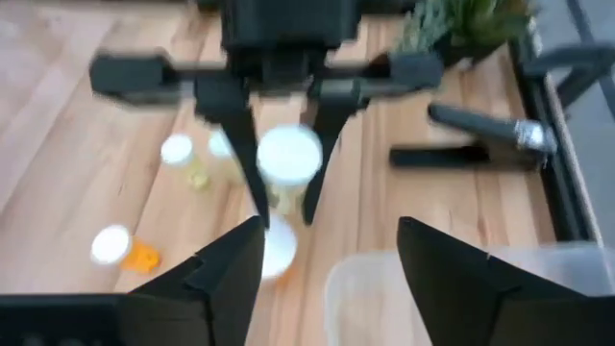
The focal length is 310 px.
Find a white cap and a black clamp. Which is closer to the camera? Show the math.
White cap: pixel (289, 153), depth ≈ 12.8 cm
Black clamp: pixel (513, 145), depth ≈ 26.4 cm
Comparison: 12.8 < 26.4
Answer: white cap
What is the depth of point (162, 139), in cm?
33.4
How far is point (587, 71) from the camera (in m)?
0.341
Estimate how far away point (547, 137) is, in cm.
27.1
